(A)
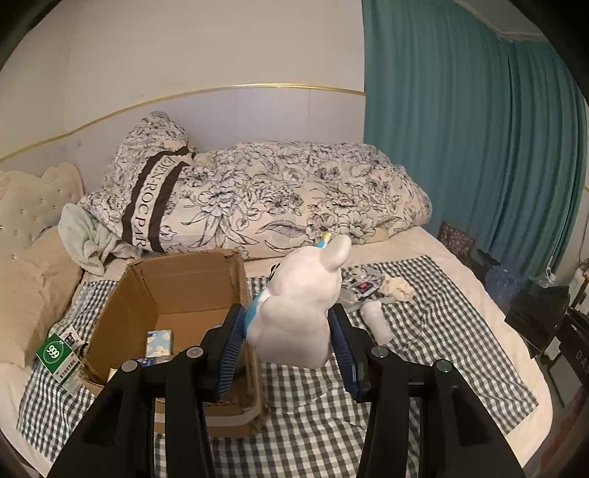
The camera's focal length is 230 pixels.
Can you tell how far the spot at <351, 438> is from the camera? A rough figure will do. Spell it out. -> two hundred thirty-six millimetres
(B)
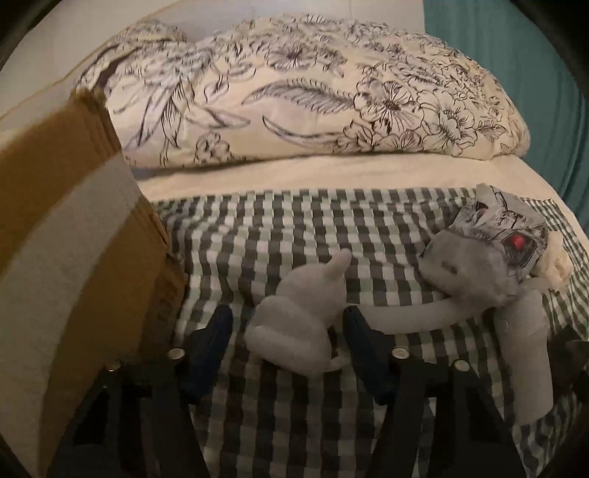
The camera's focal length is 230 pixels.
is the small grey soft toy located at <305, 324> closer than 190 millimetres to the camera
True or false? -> true
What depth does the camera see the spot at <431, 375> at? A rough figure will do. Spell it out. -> sixty millimetres
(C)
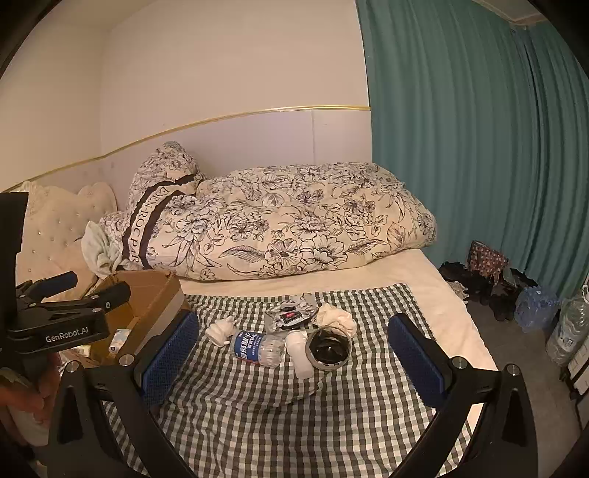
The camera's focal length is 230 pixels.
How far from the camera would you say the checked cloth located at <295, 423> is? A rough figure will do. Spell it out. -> two hundred seventy-four millimetres
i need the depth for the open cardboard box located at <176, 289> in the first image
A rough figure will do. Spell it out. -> four hundred nineteen millimetres
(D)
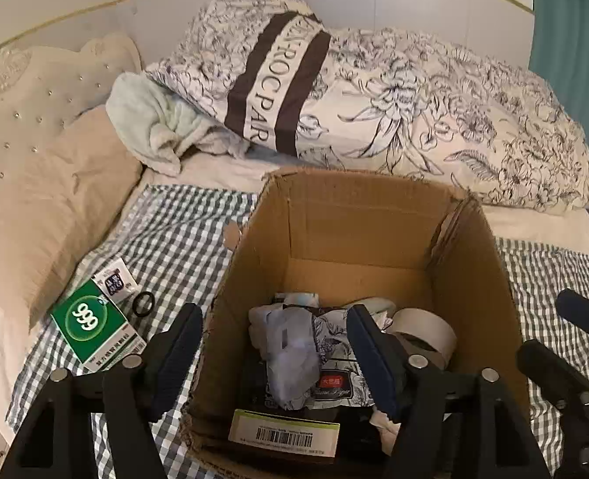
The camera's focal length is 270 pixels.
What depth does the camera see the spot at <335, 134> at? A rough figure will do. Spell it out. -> four hundred eleven millimetres
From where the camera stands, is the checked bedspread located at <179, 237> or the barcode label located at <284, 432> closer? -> the barcode label
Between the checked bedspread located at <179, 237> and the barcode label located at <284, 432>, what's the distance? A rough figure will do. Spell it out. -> three hundred forty millimetres
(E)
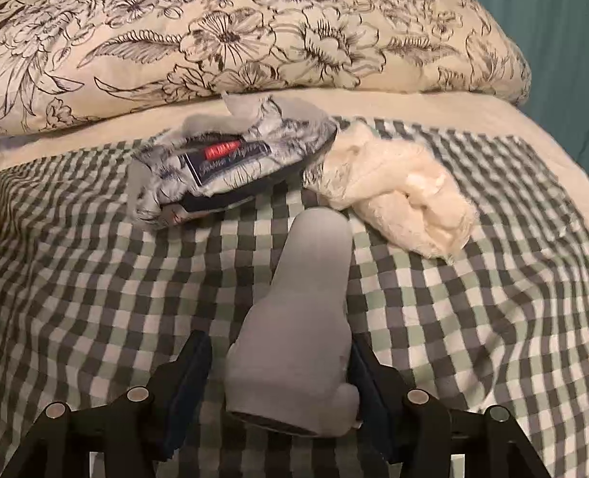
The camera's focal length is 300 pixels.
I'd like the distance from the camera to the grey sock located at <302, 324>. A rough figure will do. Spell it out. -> ninety-six millimetres
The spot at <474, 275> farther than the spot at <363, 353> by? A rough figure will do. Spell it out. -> forty millimetres
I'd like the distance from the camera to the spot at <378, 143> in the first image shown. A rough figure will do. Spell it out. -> one thousand two hundred fifty-four millimetres
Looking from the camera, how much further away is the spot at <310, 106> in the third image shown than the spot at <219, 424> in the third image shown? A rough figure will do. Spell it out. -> eight hundred thirty-eight millimetres
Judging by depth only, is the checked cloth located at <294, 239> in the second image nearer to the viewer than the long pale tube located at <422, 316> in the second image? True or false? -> false
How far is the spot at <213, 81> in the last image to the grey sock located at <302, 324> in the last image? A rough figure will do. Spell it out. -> three hundred one millimetres
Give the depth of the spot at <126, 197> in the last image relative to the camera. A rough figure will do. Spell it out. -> one hundred ninety-six millimetres
